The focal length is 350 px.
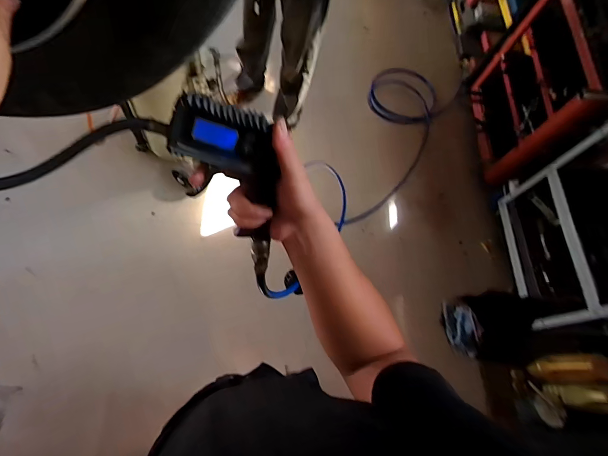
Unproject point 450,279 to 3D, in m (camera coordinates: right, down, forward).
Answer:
(0.737, 0.262, 1.878)

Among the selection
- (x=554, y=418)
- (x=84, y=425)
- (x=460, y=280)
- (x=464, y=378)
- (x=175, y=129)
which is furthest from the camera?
(x=460, y=280)

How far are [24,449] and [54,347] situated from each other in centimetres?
34.5

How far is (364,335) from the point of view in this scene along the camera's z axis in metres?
0.447

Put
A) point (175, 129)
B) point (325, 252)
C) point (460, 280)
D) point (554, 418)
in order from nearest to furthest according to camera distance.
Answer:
1. point (175, 129)
2. point (325, 252)
3. point (554, 418)
4. point (460, 280)

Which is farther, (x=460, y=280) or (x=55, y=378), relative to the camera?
(x=460, y=280)

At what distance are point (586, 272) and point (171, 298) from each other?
1.592 m

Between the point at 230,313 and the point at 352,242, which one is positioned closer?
the point at 230,313

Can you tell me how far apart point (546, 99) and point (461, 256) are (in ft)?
2.481

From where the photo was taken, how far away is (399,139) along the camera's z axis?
2.056 m

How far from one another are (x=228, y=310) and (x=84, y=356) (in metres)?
0.604

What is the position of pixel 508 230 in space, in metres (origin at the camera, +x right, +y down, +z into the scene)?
(0.949, 0.012, 1.756)

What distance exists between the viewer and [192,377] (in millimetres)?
1371

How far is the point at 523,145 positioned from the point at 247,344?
151.4 cm

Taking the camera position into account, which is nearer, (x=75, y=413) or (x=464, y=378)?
(x=75, y=413)

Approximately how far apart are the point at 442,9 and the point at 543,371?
2111 millimetres

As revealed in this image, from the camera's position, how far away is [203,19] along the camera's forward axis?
0.901 ft

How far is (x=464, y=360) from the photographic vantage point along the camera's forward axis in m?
1.611

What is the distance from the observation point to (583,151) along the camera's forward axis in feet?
4.859

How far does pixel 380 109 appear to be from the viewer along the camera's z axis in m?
2.062

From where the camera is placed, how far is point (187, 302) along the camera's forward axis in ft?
4.856

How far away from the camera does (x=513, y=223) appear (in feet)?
5.726

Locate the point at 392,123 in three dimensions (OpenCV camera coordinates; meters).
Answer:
(0.490, -0.595, 2.045)
